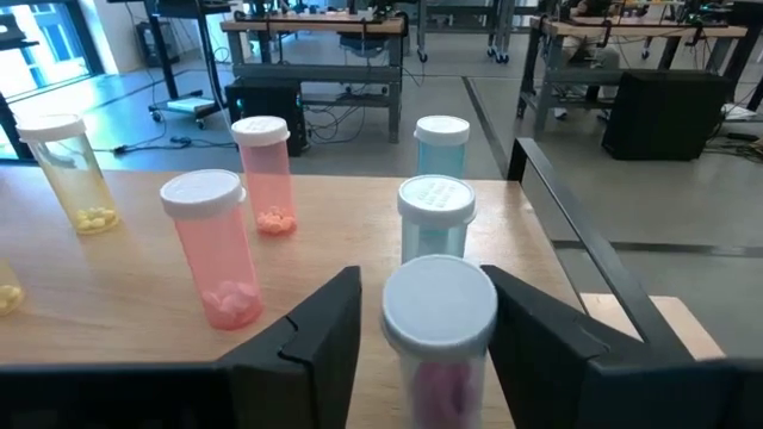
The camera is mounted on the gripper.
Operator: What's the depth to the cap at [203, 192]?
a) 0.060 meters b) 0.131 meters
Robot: b)
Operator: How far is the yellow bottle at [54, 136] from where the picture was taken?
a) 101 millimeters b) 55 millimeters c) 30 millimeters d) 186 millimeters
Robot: d)
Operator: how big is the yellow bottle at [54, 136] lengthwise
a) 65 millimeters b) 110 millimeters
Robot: a)
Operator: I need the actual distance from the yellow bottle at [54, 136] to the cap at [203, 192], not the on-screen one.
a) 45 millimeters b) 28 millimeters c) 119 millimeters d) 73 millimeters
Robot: c)
